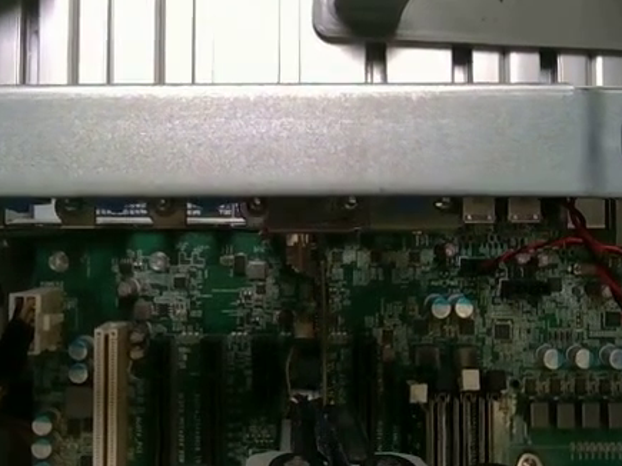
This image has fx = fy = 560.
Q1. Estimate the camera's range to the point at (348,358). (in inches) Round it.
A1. Approximately 9 in

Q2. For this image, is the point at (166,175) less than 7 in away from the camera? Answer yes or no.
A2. Yes

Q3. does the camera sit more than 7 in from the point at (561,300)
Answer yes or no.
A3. Yes

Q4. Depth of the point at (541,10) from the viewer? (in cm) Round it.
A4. Approximately 25 cm

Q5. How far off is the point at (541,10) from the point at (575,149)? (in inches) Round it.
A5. Approximately 8 in

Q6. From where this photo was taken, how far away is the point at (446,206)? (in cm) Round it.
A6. Approximately 12 cm

